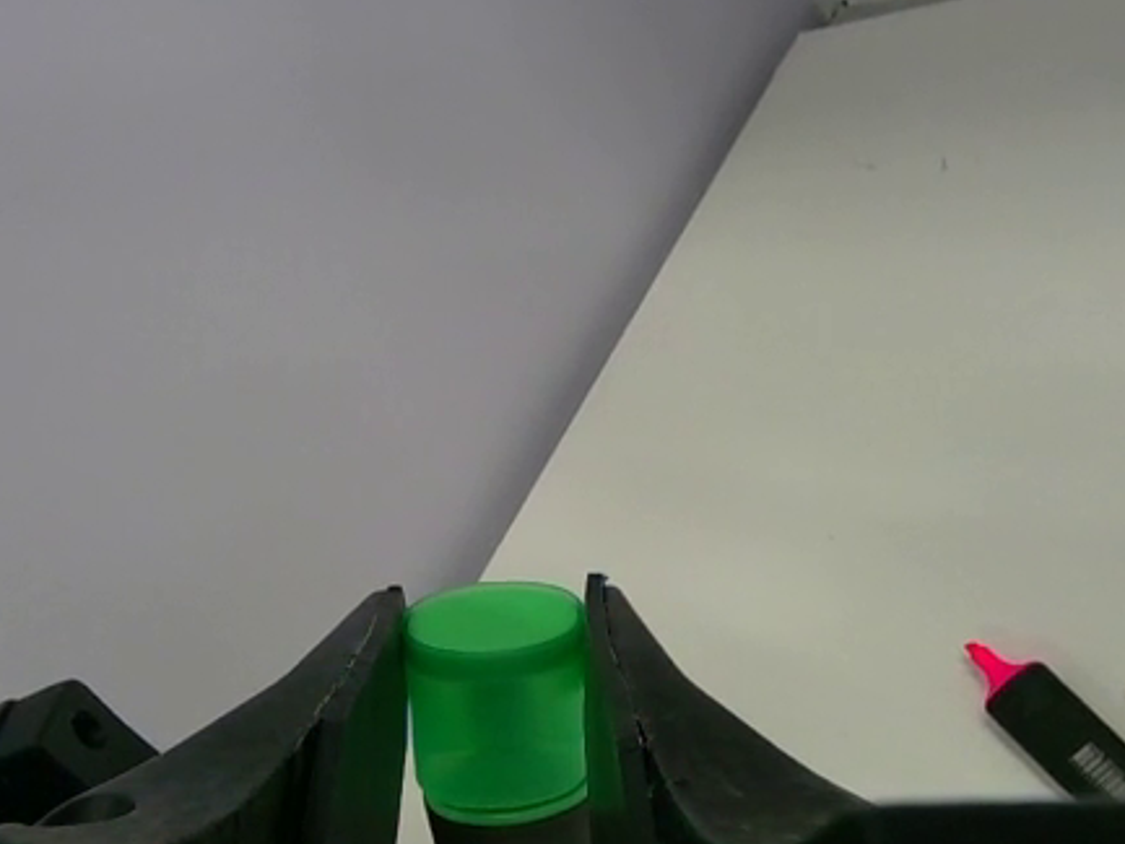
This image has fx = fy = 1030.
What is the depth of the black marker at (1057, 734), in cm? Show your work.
Physical size ≈ 2.5 cm
Endpoints: (1032, 759), (1084, 708)
Apparent size = sqrt((1084 - 1032)^2 + (759 - 708)^2) = 73 px
Distance = focal length * physical size / apparent size = 1030 * 2.5 / 73 = 35.3 cm
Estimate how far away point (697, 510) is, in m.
0.55
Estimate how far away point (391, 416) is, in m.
0.62
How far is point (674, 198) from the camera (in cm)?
71.1
